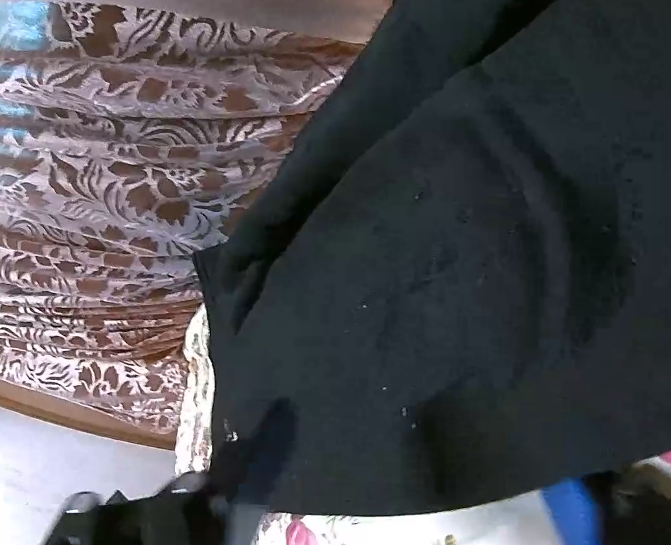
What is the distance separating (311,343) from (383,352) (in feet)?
0.264

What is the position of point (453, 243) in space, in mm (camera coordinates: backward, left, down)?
(-146, -44, -11)

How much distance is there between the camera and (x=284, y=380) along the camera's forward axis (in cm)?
26.5

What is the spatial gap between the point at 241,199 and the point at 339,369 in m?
0.436

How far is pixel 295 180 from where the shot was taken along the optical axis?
290 millimetres

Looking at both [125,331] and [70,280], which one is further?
[125,331]

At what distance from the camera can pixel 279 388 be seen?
268 mm

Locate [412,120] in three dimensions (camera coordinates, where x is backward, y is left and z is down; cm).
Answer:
(-19.6, -3.8, -8.0)

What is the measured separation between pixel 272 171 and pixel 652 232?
53.2cm

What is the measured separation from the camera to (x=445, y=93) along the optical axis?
0.176 metres

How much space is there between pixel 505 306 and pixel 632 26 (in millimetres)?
111

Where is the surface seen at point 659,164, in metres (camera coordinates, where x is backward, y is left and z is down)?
(-0.077, -0.083, -0.032)

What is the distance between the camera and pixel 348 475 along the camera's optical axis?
0.167m

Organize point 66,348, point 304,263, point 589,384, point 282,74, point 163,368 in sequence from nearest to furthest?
point 589,384 → point 304,263 → point 282,74 → point 66,348 → point 163,368

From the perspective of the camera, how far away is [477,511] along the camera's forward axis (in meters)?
0.105

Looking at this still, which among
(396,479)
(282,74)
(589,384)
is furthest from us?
(282,74)

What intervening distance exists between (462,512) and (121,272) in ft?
2.261

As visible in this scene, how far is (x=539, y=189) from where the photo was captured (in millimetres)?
113

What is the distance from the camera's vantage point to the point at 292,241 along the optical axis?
0.318m

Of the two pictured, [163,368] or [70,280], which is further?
[163,368]

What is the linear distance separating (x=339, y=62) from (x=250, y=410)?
0.396 meters

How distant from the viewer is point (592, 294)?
8.7cm

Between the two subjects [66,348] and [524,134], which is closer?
[524,134]
